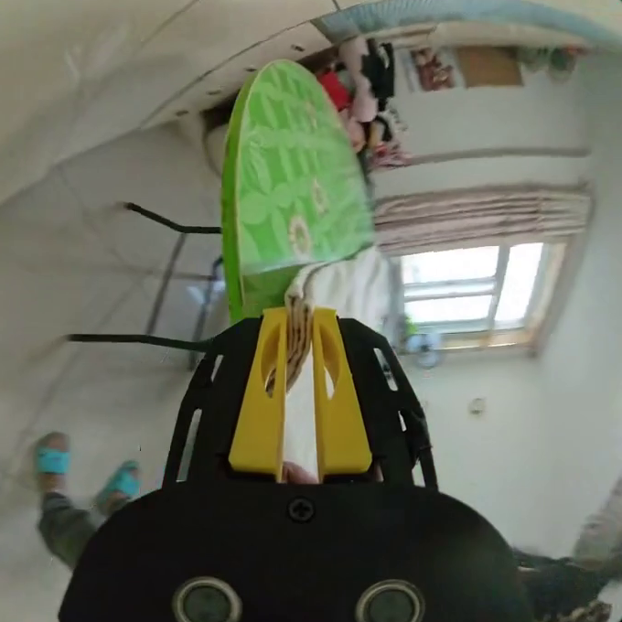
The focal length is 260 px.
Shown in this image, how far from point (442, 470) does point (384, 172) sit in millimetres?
3371

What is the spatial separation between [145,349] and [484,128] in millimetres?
2918

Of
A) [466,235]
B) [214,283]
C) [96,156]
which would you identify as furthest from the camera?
[466,235]

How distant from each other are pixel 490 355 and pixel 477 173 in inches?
107.12

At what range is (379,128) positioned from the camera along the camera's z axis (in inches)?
61.15

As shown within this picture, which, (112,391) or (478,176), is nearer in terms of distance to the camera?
(112,391)

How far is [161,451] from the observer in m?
0.98

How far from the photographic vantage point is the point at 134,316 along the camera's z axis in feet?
3.05

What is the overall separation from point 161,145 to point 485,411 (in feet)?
14.03

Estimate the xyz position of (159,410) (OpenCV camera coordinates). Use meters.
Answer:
(-0.697, 0.464, 1.011)

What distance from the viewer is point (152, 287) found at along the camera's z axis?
103.0cm

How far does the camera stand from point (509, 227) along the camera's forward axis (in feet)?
6.44

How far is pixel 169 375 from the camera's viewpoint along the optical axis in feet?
3.60

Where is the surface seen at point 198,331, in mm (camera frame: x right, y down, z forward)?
(-615, 113, 1327)

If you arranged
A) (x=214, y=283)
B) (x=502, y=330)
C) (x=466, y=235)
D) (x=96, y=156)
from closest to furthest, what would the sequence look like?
(x=96, y=156)
(x=214, y=283)
(x=466, y=235)
(x=502, y=330)

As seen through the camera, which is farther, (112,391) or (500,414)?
(500,414)

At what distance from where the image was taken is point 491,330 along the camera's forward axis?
3328 mm

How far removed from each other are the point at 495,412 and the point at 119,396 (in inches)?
157.37

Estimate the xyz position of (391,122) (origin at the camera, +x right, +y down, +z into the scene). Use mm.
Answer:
(609, -1351, 1518)

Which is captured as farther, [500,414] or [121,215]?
[500,414]

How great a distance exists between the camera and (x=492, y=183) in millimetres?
1848

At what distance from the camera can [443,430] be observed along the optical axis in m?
2.94

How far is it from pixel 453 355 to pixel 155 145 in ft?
13.82
